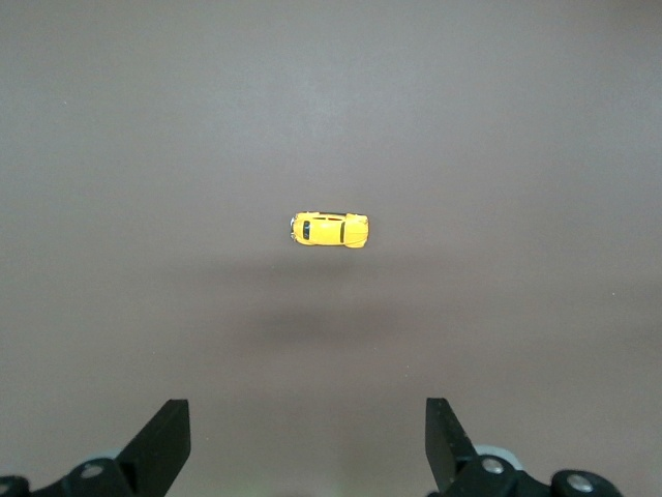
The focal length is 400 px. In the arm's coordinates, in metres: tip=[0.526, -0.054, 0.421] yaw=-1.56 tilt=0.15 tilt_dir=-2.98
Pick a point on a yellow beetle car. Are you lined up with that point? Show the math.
Yellow beetle car: at (313, 228)
Spot straight below the gripper: (319, 230)
Gap right in the picture ≈ -0.008 m
Gap up in the picture ≈ 0.004 m
Picture right, in the arm's axes = (cos(yaw), sin(yaw)) = (cos(-1.56), sin(-1.56)) = (0.011, -1.000)
Picture up, in the arm's axes = (-sin(yaw), cos(yaw)) = (1.000, 0.011)
Move = gap right × picture right + gap up × picture up = -0.008 × (0.011, -1.000) + 0.004 × (1.000, 0.011) = (0.004, 0.008) m
Goal = tip + move = (0.526, -0.054) + (0.004, 0.008) = (0.530, -0.046) m
Distance to move = √(0.004² + 0.008²) = 0.009 m
Lined up (within 0.02 m)? 0.009 < 0.02, so yes
